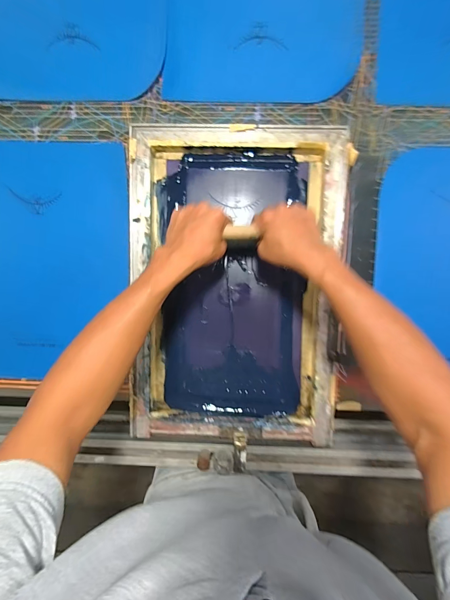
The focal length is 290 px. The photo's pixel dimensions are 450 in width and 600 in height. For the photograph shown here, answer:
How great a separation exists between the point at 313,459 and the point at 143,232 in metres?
0.55

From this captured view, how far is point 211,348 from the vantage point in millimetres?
580

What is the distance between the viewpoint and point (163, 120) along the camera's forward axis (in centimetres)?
54.9

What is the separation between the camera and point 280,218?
40.4cm

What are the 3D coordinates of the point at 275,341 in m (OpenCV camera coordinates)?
(0.101, 0.083, 0.578)

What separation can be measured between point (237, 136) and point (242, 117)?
0.190ft

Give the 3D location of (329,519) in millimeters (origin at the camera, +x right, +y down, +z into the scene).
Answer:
(465, 978, 1303)

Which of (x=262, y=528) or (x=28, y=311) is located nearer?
(x=262, y=528)

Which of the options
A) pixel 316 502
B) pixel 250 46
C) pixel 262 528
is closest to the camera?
pixel 262 528

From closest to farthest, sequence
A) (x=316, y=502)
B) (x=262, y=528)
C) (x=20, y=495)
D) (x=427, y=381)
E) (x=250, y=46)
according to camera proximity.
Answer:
1. (x=20, y=495)
2. (x=427, y=381)
3. (x=262, y=528)
4. (x=250, y=46)
5. (x=316, y=502)

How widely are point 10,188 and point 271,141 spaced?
19.65 inches

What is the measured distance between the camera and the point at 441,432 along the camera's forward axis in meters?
0.26

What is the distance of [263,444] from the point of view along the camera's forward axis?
0.56 m

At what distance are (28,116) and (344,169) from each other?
60.0cm

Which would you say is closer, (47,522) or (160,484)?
(47,522)

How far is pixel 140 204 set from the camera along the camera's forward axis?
540 mm

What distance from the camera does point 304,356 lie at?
1.882 ft

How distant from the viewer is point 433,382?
0.917 ft

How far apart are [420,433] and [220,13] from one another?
71.5 centimetres

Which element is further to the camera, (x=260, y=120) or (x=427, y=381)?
(x=260, y=120)

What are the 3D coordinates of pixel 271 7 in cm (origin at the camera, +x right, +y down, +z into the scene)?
(8.3, -52.3, 52.2)

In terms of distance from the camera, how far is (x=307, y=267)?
0.37 m

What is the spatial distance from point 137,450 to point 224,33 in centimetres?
79.7
